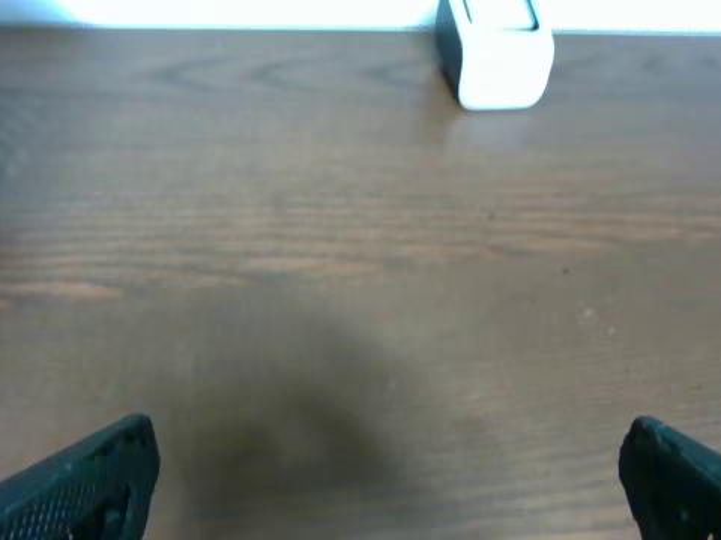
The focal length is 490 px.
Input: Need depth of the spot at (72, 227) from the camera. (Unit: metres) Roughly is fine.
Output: Its depth is about 0.34 metres.
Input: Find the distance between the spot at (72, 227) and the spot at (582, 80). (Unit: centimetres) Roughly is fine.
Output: 50 centimetres or so.
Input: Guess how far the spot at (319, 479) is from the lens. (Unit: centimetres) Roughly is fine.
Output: The spot at (319, 479) sits about 24 centimetres away.
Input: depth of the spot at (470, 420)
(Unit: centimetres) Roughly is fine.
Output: It's roughly 27 centimetres from the lens.
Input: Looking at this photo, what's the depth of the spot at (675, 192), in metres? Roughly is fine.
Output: It's 0.40 metres away.
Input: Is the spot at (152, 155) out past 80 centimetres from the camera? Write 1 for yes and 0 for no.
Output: 0
